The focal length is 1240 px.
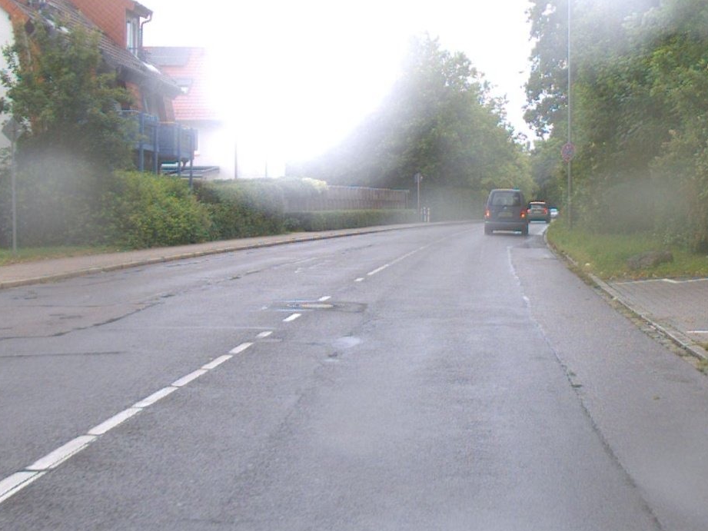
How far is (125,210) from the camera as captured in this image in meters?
35.1

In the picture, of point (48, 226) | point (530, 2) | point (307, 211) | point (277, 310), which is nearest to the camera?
point (277, 310)

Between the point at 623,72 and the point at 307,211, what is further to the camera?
the point at 307,211

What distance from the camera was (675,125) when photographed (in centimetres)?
3089

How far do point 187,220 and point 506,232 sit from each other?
15946 mm

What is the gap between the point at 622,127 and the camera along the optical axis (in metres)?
35.6

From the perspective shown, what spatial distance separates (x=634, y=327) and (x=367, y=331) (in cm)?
323

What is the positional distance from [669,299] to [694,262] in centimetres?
523

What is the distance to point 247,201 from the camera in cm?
4682

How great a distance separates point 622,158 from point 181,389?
23.8 metres

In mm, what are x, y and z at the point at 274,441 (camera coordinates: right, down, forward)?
(-491, 1054, 8011)

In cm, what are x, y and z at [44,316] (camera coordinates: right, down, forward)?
(-400, 61, 1686)

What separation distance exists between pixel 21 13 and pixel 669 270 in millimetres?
23128

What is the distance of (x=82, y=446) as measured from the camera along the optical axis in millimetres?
7687

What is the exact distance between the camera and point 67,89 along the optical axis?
110 ft

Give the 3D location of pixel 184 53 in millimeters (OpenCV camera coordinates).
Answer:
(-9732, -11726, 72831)

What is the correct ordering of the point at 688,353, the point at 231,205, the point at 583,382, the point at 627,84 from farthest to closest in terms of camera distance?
the point at 231,205 > the point at 627,84 > the point at 688,353 > the point at 583,382

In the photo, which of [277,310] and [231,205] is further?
[231,205]

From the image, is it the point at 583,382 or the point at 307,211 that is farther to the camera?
the point at 307,211

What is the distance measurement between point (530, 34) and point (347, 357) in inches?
2356

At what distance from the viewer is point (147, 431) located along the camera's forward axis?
8210 millimetres

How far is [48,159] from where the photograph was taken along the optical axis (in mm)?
34369

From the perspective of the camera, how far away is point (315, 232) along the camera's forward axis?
2189 inches
